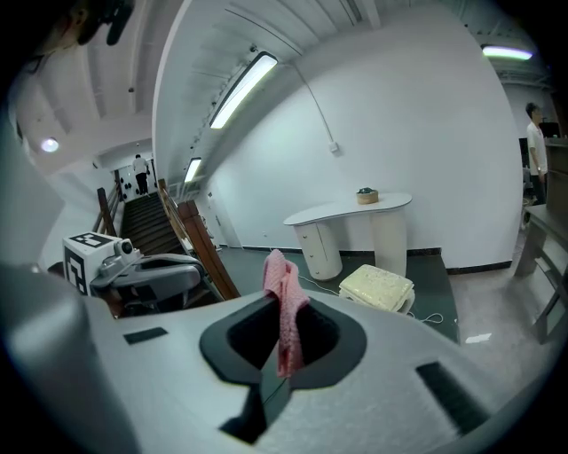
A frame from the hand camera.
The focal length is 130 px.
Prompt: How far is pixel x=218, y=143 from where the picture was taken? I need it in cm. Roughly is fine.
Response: Depth: 265 cm.

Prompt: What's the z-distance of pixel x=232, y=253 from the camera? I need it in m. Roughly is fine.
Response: 3.74 m from the camera.

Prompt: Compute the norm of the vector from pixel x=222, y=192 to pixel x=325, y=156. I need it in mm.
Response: Close to 2863 mm.

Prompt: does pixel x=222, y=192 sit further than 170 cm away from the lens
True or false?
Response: True.

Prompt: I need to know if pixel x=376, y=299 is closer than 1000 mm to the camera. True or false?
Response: True.

